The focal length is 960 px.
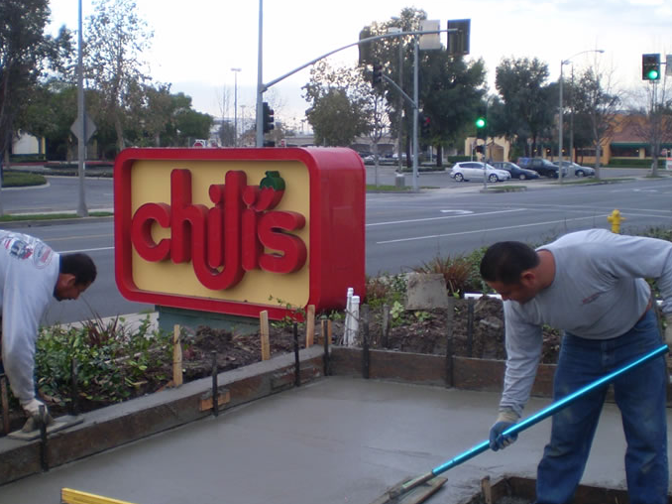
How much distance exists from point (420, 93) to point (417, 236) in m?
48.6

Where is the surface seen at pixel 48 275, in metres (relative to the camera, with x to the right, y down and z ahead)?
(-1.58, 0.13, 5.15)

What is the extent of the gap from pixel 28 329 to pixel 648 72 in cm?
2102

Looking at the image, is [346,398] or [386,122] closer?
[346,398]

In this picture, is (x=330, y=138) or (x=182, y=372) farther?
(x=330, y=138)

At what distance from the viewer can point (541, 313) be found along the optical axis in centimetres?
432

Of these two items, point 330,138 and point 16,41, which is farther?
point 330,138

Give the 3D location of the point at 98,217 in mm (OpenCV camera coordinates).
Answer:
(-7383, -1066, 29351)

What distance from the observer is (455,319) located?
330 inches

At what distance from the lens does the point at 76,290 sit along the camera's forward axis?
17.4ft

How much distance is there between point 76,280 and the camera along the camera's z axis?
17.3ft

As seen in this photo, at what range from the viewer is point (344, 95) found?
53158mm

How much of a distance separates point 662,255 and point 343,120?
48368mm

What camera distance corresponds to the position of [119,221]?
10268 mm

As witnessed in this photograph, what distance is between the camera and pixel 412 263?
18227 mm

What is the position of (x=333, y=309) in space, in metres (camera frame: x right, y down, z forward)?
(-0.03, 0.54, 9.06)

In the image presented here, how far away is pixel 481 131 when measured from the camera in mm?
48674

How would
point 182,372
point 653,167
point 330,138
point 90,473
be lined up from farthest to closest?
1. point 653,167
2. point 330,138
3. point 182,372
4. point 90,473

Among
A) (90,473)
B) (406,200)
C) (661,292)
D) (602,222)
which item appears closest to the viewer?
(661,292)

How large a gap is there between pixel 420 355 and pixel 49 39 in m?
26.5

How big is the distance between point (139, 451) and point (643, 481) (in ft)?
9.62

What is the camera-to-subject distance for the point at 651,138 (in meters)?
74.1

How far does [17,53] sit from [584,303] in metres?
27.4
